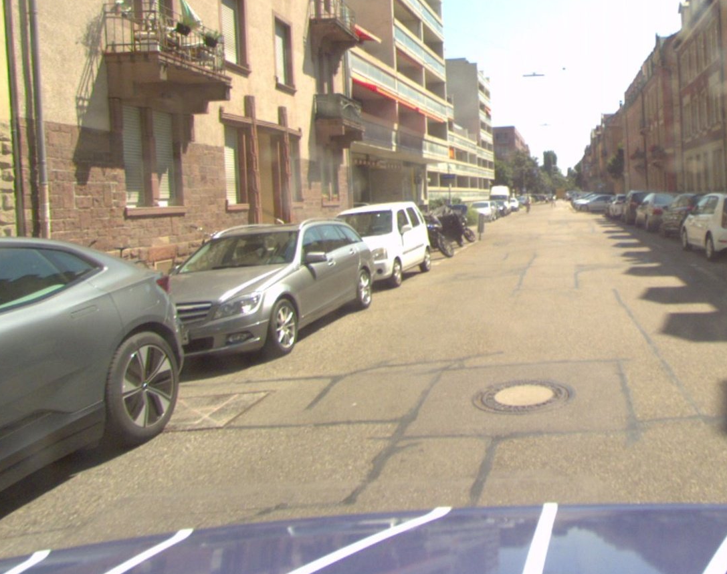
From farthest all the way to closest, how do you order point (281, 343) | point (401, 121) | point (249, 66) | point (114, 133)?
point (401, 121), point (249, 66), point (114, 133), point (281, 343)

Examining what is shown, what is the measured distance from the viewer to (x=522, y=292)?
10166 mm

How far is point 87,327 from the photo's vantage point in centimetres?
466

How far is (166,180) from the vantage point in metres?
14.7

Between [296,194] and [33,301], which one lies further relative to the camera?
[296,194]

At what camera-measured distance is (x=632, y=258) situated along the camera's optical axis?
13224 mm

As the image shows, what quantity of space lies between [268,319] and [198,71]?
10.1 meters

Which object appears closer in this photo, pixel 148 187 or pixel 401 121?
pixel 148 187

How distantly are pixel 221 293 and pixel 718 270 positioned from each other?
28.9ft

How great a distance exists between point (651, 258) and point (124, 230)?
424 inches

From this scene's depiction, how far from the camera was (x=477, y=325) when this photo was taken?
795 centimetres

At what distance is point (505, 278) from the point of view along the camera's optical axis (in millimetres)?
12001

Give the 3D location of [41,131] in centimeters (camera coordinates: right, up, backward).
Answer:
(-475, 255, -1132)

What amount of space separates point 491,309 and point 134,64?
795cm

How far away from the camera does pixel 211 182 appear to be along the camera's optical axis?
627 inches

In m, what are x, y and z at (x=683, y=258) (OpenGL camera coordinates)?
(7.29, 0.53, -12.68)

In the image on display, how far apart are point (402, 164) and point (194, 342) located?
3166cm

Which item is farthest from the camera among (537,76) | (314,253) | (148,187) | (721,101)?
(537,76)

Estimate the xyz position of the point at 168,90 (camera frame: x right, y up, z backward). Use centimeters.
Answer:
(-384, 423, -1426)

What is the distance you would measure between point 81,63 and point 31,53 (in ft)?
3.75

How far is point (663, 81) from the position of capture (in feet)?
140

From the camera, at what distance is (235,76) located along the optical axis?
55.4 feet

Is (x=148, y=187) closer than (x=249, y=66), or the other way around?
(x=148, y=187)
